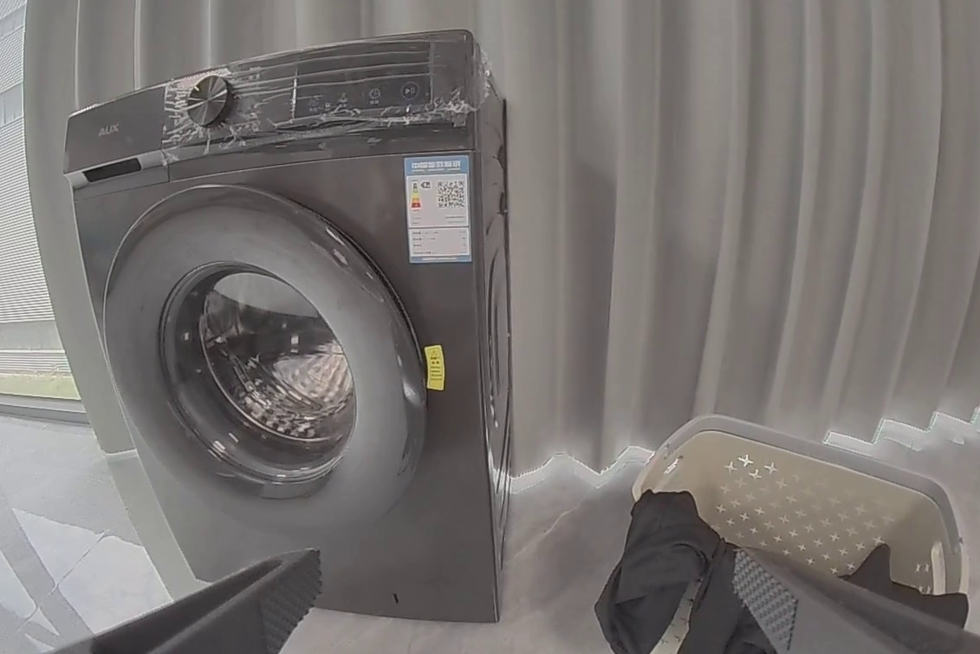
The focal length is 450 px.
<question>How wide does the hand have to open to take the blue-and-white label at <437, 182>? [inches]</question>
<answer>2.6 inches</answer>
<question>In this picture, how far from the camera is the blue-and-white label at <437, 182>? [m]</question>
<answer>0.441 metres</answer>
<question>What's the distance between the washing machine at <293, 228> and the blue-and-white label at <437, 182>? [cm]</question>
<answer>15.5 centimetres</answer>
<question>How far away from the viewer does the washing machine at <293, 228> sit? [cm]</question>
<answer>42.1 centimetres</answer>
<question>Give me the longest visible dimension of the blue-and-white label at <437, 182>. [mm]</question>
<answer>109 millimetres</answer>
